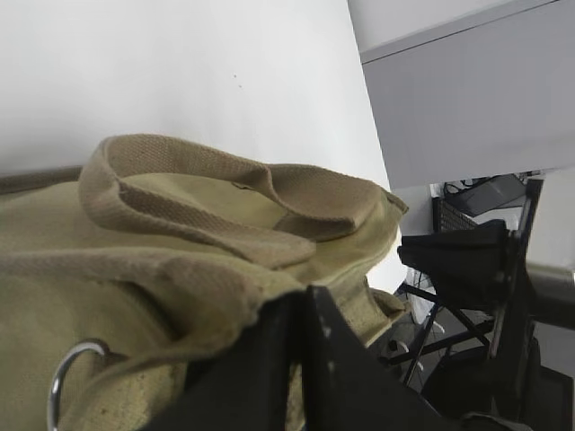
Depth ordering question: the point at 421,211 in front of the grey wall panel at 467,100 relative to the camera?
No.
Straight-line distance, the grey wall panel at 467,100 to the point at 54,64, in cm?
103.7 centimetres.
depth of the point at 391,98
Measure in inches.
48.1 inches.
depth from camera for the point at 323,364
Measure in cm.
8.0 centimetres.
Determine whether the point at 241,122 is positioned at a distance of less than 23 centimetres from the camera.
No.
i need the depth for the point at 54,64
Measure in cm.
30.2 centimetres.
